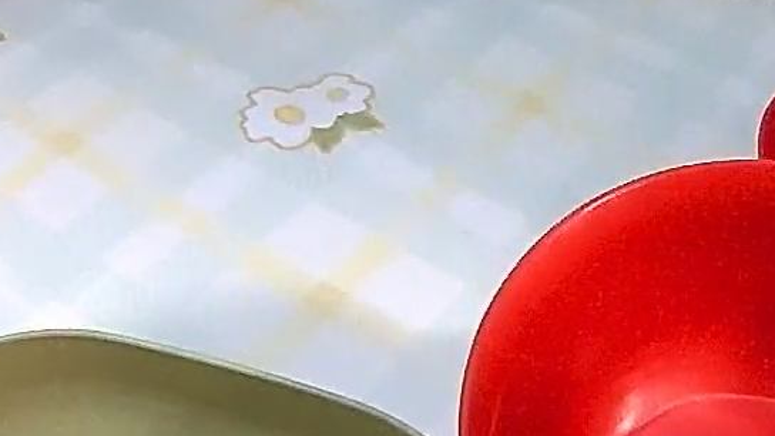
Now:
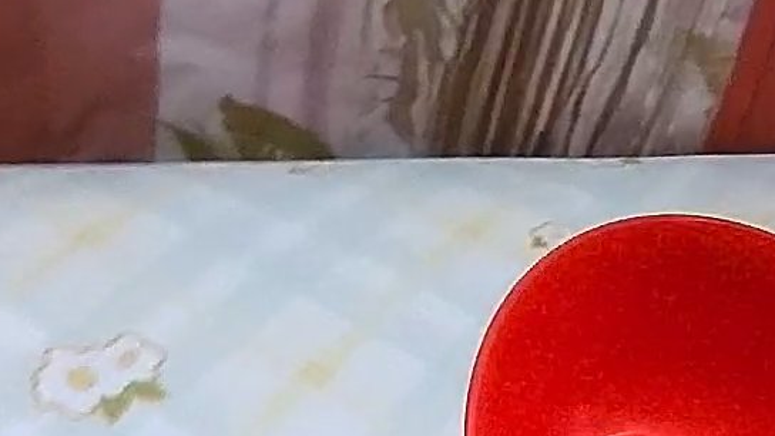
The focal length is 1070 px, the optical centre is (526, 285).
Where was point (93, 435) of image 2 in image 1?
[308, 163]
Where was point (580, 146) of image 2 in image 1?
out of view
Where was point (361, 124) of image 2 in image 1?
out of view
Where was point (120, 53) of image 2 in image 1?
out of view
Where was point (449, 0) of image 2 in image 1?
out of view
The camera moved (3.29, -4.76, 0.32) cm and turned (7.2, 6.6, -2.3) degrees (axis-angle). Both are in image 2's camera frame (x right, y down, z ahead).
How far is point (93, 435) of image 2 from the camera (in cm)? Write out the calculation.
Match in image 1: (308, 163)
Lens distortion: too large to triangulate
Depth ≈ 31.3 cm
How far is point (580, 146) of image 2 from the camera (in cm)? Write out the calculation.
Match in image 1: out of view, so can't triangulate
Depth ≈ 55.9 cm
